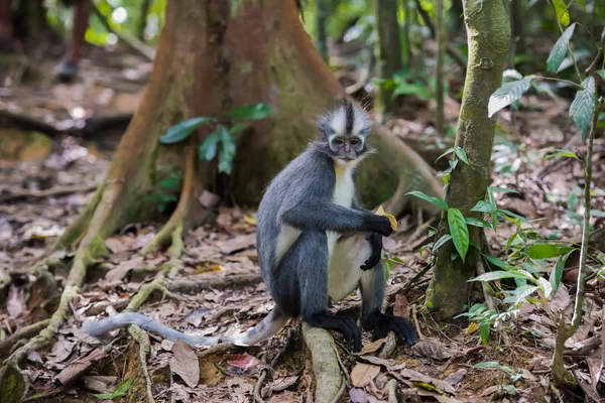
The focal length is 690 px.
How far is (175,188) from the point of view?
7074mm

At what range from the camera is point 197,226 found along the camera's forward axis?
6.83 m

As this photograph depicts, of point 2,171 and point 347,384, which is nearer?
point 347,384

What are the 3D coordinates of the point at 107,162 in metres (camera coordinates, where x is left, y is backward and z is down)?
(2.92, -10.27, -0.58)

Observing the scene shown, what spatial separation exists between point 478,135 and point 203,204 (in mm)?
3683

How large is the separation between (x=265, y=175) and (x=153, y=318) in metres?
2.52

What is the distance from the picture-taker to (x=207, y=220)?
22.7ft

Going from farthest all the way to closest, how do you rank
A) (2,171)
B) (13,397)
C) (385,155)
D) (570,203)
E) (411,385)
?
(2,171) → (385,155) → (570,203) → (13,397) → (411,385)

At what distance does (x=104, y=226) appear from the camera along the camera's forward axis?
656 centimetres

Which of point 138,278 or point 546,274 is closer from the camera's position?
point 546,274

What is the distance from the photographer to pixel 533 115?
8195 millimetres

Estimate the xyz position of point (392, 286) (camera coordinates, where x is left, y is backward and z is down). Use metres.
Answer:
(-0.64, -4.84, 0.60)

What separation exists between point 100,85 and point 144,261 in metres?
6.89

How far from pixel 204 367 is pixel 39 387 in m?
1.25

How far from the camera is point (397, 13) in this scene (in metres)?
8.61

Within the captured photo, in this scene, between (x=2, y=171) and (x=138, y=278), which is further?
(x=2, y=171)

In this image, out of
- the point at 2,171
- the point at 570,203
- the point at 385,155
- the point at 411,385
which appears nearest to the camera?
the point at 411,385

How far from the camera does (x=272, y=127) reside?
278 inches

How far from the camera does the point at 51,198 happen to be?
859cm

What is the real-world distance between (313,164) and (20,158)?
686 cm

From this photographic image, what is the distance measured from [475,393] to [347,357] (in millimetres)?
768

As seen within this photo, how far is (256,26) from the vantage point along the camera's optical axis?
22.9 ft

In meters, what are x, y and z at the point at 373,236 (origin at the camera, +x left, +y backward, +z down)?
(-0.46, -4.41, 0.22)
